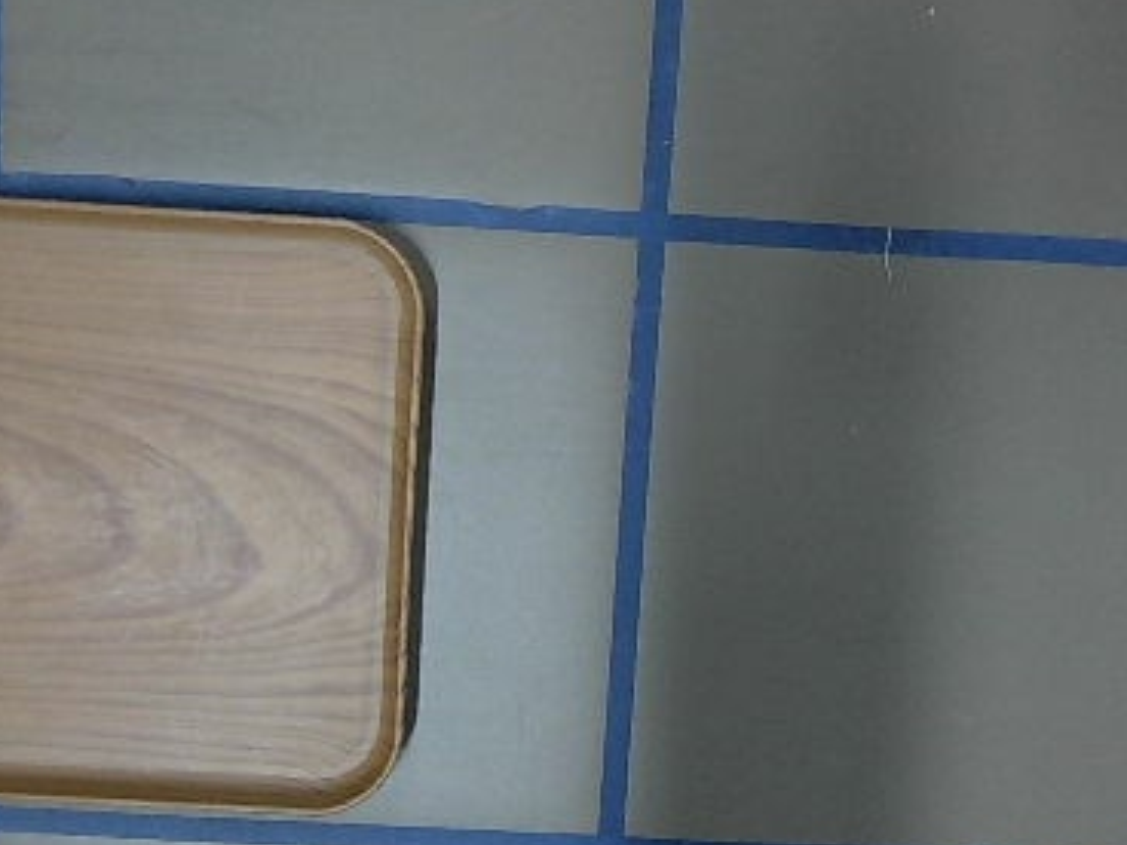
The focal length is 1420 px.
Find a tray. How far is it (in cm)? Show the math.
Location: (7, 500)
Endpoints: (5, 793), (38, 203)
Size in pixels = √((38 − 5)² + (793 − 203)²) = 591 px
Physical size ≈ 22.2 cm
Distance = focal length × physical size / size in pixels = 1420 × 22.2 / 591 = 53.3 cm
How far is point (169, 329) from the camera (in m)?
0.518
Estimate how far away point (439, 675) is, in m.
0.536
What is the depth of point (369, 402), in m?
0.522
